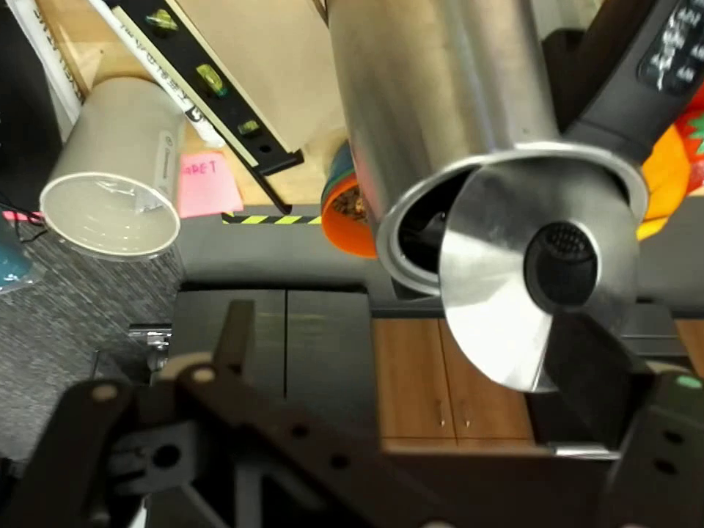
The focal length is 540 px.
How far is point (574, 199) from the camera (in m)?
0.211
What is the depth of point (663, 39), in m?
0.177
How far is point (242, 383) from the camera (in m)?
0.112
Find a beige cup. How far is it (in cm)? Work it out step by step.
Location: (110, 191)
Opposite edges: (90, 252), (166, 94)
Size in pixels = sqrt((166 - 90)**2 + (252 - 94)**2) = 175 px
Actual size ~ 14.2 cm
Depth = focal length * actual size / size in pixels = 540 * 14.2 / 175 = 43.8 cm
